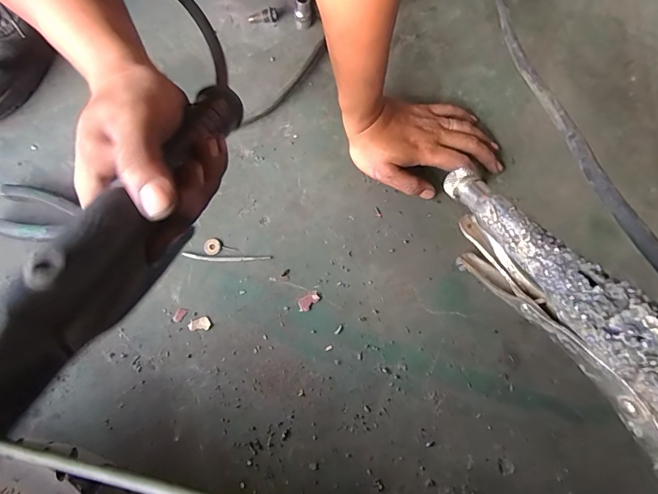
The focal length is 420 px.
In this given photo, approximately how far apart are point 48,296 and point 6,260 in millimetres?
332

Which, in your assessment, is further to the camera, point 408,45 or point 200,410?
point 408,45

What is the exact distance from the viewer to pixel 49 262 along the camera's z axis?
17.2 centimetres

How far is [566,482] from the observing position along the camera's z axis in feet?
1.28

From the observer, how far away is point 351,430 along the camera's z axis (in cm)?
39.2

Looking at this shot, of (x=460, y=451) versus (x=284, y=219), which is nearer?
(x=460, y=451)

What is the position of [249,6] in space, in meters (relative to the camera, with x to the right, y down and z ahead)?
(-0.105, -0.315, 0.538)

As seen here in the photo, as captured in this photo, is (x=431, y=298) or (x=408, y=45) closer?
(x=431, y=298)

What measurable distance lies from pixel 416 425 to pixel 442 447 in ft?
0.10

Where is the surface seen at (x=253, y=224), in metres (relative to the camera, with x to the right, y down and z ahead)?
(-0.083, -0.024, 0.448)

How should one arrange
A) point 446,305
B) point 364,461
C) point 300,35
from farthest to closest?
point 300,35, point 446,305, point 364,461

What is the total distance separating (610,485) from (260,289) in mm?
364

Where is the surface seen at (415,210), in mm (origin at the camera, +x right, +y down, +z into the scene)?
(93, -40, 463)

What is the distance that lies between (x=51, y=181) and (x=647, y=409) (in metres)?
0.53

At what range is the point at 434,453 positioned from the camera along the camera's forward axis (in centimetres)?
39.1

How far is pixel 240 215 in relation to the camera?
45.0 centimetres

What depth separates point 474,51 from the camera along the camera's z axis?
53.6cm

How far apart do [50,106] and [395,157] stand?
405mm

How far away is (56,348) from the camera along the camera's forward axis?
0.549 feet

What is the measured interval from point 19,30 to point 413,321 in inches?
20.67

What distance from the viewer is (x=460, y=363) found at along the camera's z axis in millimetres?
419

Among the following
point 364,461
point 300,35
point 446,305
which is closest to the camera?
point 364,461

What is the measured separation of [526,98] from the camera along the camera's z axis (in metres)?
0.52
